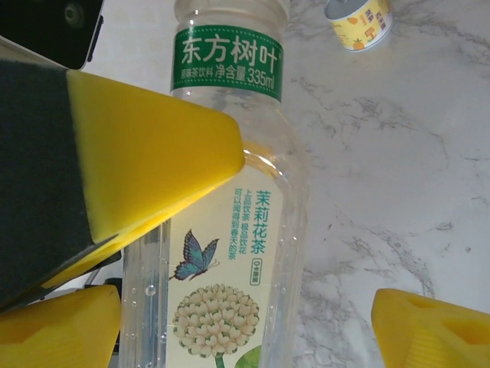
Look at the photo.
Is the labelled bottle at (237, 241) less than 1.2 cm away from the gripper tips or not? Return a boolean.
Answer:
False
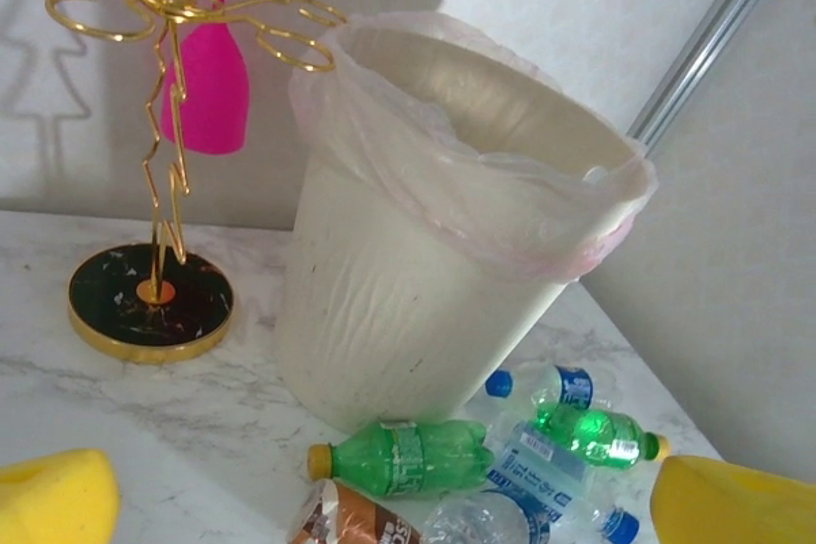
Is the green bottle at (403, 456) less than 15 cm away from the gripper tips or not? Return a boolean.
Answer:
False
